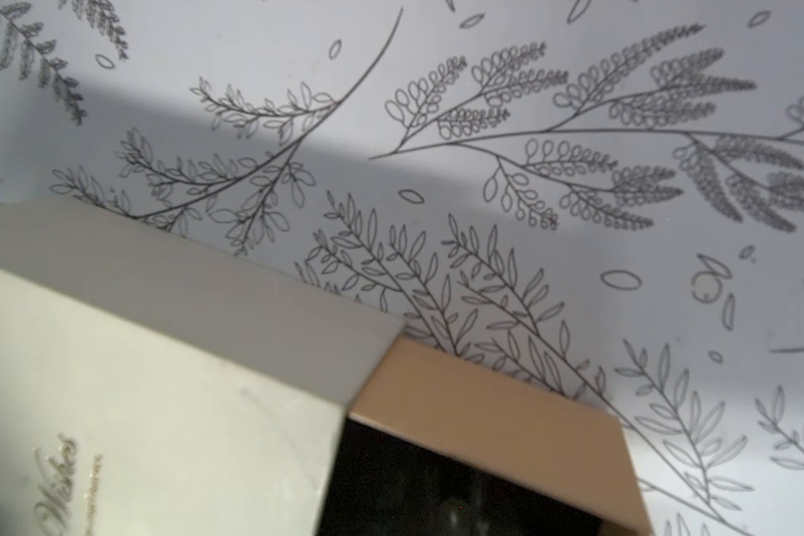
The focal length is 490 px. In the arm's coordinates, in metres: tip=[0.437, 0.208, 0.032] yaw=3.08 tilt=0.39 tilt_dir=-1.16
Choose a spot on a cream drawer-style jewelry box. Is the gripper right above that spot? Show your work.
Cream drawer-style jewelry box: at (123, 388)
Going straight down, the gripper lands at: (465, 435)
Error right in the image ≈ -0.054 m
Error up in the image ≈ 0.023 m
Image right, in the arm's axes = (cos(yaw), sin(yaw)) = (cos(3.08), sin(3.08)) = (-0.998, 0.062)
Image up, in the arm's axes = (-sin(yaw), cos(yaw)) = (-0.062, -0.998)
Move = error right · image right + error up · image up = -0.054 · (-0.998, 0.062) + 0.023 · (-0.062, -0.998) = (0.052, -0.026) m
Target = tip + move = (0.437, 0.208) + (0.052, -0.026) = (0.489, 0.182) m
Distance to move = √(0.052² + (-0.026)²) = 0.058 m
Lined up (within 0.02 m)? 0.058 ≥ 0.02, so no
